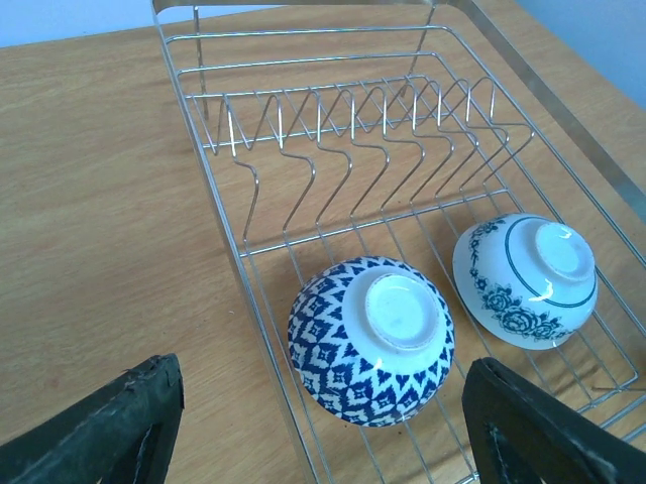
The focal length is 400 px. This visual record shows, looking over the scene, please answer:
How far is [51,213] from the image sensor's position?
30.2cm

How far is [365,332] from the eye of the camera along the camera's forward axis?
229 millimetres

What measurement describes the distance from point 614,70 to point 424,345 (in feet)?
2.214

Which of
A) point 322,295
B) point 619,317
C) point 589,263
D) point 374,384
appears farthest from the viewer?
point 619,317

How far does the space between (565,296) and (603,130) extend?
0.384 m

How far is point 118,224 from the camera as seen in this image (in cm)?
31.0

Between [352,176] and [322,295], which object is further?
[352,176]

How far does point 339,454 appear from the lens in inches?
10.38

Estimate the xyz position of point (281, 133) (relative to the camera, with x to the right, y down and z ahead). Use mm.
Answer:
(-38, -104, 389)

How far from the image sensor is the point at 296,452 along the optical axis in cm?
25.1

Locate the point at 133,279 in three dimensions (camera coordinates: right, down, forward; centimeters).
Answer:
(-13.8, 3.0, 29.1)

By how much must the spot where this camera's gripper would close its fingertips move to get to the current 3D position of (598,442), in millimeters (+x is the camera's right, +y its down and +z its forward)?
(39, -5, -39)

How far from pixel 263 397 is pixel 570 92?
23.47 inches

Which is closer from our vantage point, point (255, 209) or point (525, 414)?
point (525, 414)

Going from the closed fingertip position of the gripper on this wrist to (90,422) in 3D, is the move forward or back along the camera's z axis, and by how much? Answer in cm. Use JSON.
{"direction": "back", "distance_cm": 3.4}

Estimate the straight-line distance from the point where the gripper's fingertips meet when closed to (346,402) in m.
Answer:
0.155

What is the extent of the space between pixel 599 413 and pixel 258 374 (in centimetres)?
28.0

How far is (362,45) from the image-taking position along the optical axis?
1.663 ft

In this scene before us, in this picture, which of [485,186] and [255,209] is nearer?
[255,209]

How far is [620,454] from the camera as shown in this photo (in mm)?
54

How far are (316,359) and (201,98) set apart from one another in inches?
11.41

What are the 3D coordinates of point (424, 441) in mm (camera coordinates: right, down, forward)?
(75, 144, 280)

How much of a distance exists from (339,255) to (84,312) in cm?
19.7

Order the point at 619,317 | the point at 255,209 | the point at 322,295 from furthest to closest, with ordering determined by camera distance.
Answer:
the point at 619,317, the point at 255,209, the point at 322,295

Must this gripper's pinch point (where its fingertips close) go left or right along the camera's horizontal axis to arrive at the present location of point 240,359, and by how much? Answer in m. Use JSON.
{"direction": "left", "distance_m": 0.057}

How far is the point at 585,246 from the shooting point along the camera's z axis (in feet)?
0.977

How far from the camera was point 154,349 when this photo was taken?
10.64 inches
